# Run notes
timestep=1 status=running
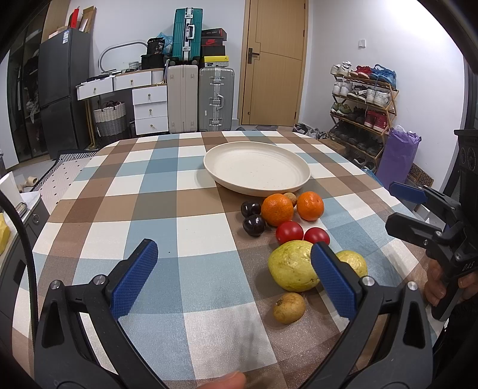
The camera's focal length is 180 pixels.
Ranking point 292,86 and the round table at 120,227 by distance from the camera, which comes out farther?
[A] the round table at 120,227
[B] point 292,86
B
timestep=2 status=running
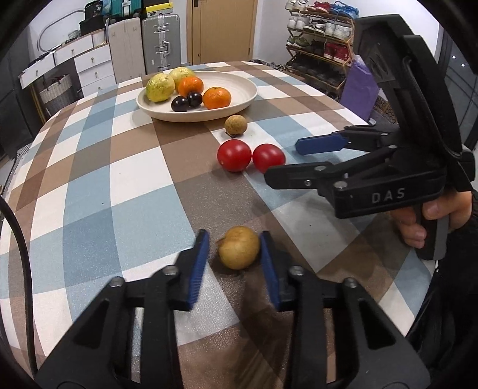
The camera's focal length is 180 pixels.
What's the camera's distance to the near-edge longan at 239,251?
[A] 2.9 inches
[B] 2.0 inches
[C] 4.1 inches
C
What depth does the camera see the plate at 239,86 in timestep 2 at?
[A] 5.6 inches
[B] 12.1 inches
B
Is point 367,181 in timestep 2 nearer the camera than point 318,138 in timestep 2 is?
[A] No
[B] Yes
B
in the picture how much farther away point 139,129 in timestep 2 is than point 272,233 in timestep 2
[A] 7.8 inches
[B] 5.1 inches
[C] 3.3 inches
C
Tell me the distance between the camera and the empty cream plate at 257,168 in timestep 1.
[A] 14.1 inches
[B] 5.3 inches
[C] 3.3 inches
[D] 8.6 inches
A
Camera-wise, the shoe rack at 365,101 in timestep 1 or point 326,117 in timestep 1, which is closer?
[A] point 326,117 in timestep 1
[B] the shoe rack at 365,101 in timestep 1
B
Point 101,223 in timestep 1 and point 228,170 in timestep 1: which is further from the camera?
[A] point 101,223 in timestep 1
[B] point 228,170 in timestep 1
B
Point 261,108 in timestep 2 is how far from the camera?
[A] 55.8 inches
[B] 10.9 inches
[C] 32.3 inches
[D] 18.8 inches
B
